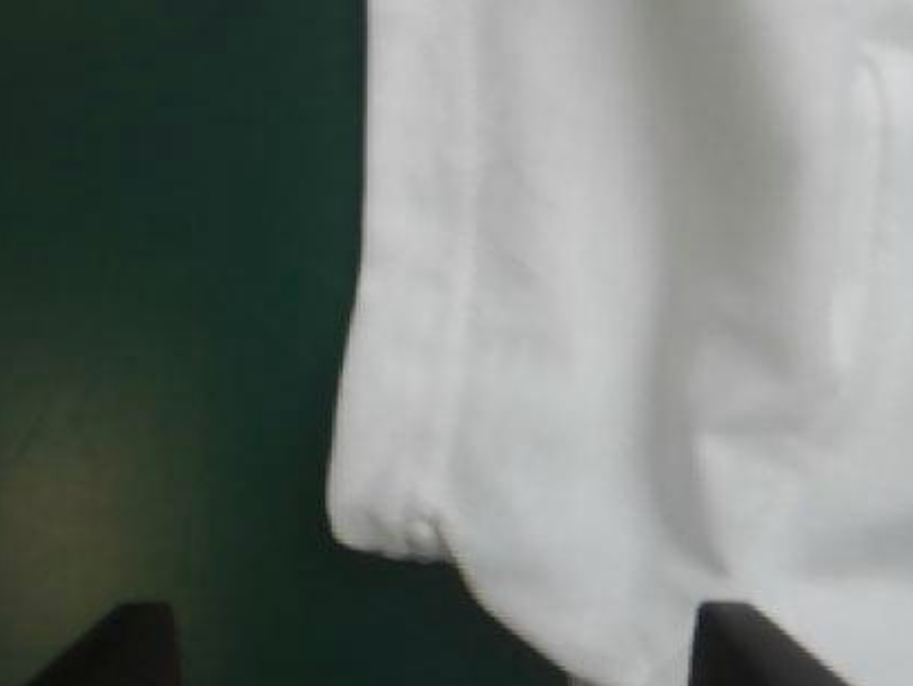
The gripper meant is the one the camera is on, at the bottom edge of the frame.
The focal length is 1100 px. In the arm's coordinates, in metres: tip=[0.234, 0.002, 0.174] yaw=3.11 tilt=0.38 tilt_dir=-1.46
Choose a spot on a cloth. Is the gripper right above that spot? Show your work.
Cloth: pixel (756, 288)
Spot straight below the gripper: (468, 562)
Offset right in the image ≈ 0.056 m
Offset up in the image ≈ 0.051 m
Image right, in the arm's axes = (cos(yaw), sin(yaw)) = (cos(3.11), sin(3.11)) = (-1.000, 0.032)
Image up, in the arm's axes = (-sin(yaw), cos(yaw)) = (-0.032, -1.000)
Move = offset right × image right + offset up × image up = 0.056 × (-1.000, 0.032) + 0.051 × (-0.032, -1.000) = (-0.058, -0.049) m
New position = tip + move = (0.234, 0.002) + (-0.058, -0.049) = (0.176, -0.047) m
Length of the move = √((-0.058)² + (-0.049)²) = 0.076 m
Lined up (within 0.02 m)? 0.076 ≥ 0.02, so no
